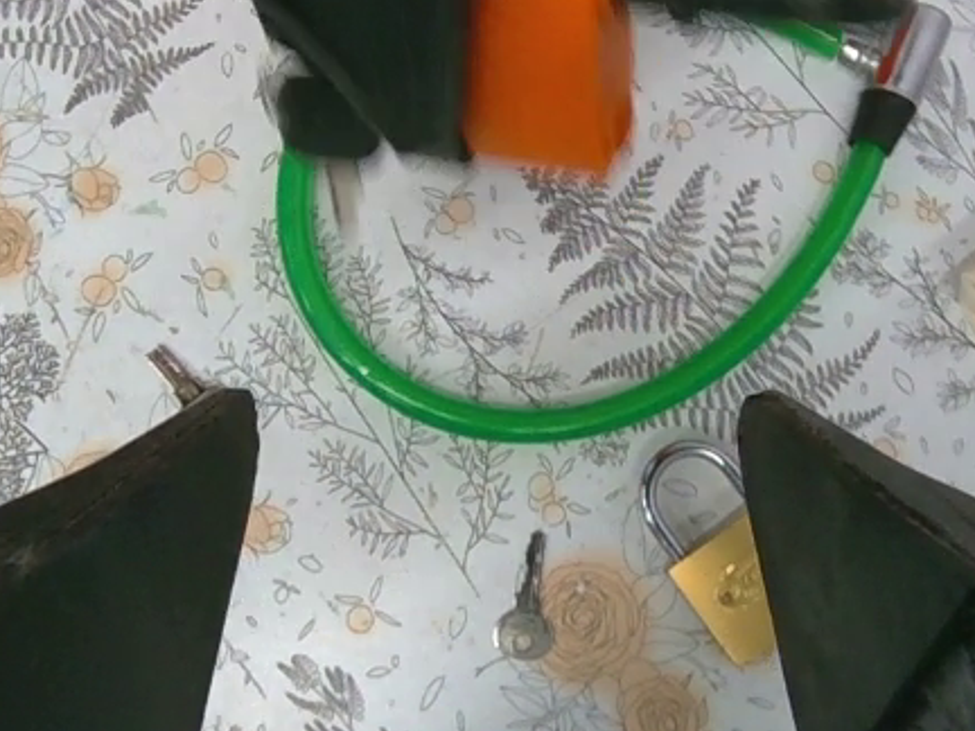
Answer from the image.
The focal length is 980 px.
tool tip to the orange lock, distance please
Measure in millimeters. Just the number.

55

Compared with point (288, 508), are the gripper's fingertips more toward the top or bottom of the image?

top

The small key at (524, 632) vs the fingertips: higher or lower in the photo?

lower

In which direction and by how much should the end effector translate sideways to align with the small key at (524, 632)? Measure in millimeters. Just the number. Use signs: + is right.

8

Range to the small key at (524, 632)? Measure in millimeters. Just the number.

337

